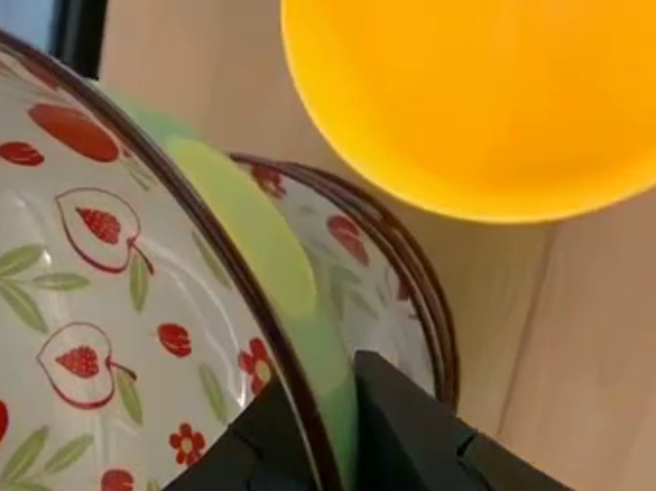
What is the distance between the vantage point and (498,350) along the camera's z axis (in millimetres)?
260

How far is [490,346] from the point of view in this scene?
261 mm

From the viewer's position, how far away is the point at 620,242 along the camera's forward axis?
24.4 centimetres

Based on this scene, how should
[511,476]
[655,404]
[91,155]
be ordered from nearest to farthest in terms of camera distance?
[511,476] → [91,155] → [655,404]

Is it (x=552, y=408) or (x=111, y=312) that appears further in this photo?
(x=552, y=408)

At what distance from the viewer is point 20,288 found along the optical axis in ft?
0.490

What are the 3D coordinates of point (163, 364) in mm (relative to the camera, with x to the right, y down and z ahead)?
(-39, 28, 146)

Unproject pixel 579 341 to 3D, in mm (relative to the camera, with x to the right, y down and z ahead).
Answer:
(97, 38, 250)

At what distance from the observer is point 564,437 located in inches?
9.94

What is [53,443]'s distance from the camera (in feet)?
0.486

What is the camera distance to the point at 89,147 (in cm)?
12.9

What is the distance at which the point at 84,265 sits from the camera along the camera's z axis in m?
0.147

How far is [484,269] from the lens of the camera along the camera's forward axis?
10.28 inches

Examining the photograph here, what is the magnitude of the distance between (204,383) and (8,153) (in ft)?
0.222

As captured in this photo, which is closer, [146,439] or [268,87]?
[146,439]

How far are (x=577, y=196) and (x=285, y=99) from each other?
0.138m

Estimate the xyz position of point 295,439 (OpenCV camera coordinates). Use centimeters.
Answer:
(-0.4, 2.3, 7.2)

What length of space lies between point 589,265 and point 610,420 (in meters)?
0.060

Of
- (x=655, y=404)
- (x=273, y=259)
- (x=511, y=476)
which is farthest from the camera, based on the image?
(x=655, y=404)

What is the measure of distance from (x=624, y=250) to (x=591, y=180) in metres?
0.095

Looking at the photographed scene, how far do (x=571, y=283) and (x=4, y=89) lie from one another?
210 millimetres

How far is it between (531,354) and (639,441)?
0.163 feet
